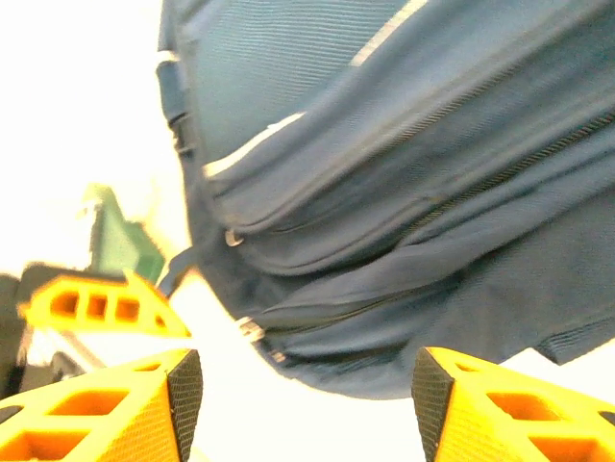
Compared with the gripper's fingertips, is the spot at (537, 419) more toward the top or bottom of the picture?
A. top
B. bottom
B
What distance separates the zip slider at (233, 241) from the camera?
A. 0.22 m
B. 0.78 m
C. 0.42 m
A
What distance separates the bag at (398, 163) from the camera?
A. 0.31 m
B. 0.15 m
B
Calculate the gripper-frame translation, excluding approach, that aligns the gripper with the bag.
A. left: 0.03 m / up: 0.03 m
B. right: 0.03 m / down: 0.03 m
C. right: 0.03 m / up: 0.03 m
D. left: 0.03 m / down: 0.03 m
C
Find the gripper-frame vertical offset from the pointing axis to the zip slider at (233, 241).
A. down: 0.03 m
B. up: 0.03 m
A
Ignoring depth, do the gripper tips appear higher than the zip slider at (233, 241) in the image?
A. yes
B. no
B
